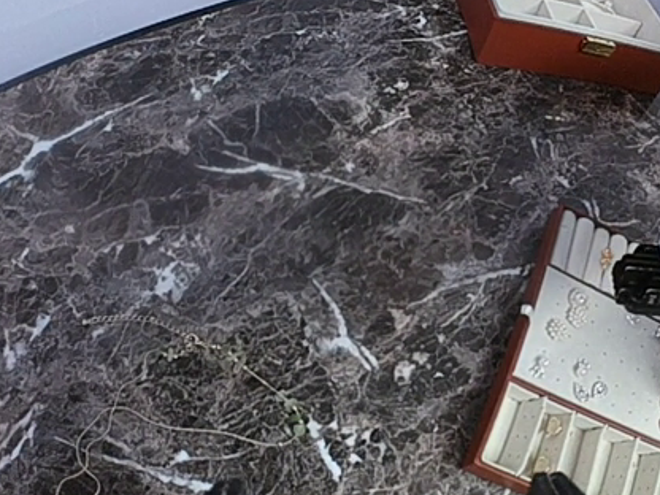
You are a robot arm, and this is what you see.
Query: Which one is more in the foreground, the point at 652,387 or the point at 425,140? Answer in a sentence.
Result: That would be the point at 652,387.
Query: Tell me which of the point at 16,327 and the point at 425,253 sits nearer to the lens. Answer in a sentence.
Result: It's the point at 16,327.
Query: The point at 502,180 or the point at 332,376, which one's closer? Tell me briefly.
Result: The point at 332,376, it seems.
Query: Find the depth of the point at 549,222. In mm, please. Answer in a sentence.
Result: It's about 385 mm away.
Query: What is the true 3D distance from the point at 332,376 to the point at 425,253 in mm? Answer in a sentence.
Result: It comes to 113 mm.
